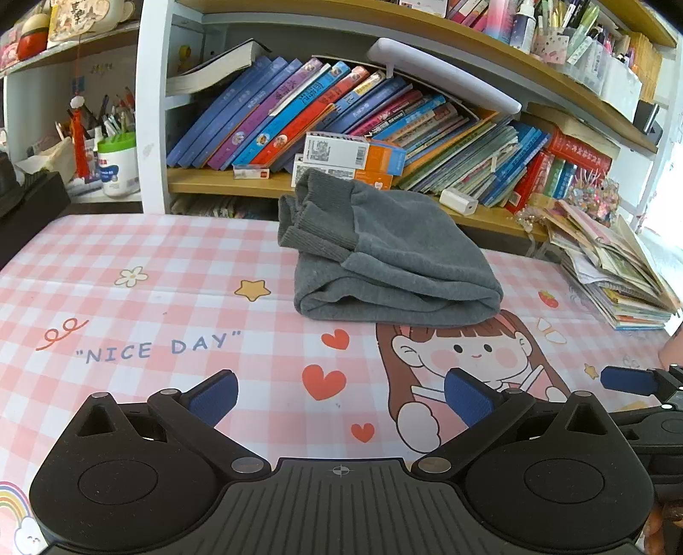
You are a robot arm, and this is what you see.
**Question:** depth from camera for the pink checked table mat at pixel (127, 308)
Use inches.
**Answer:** 10.0 in

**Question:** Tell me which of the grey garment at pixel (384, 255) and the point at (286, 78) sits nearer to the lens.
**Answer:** The grey garment at pixel (384, 255)

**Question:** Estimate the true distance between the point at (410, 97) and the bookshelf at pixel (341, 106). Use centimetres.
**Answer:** 10.4 cm

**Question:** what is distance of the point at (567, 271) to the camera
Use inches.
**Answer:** 19.2 in

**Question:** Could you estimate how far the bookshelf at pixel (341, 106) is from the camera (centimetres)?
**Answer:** 41.8 cm

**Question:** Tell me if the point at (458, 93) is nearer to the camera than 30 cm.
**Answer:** No

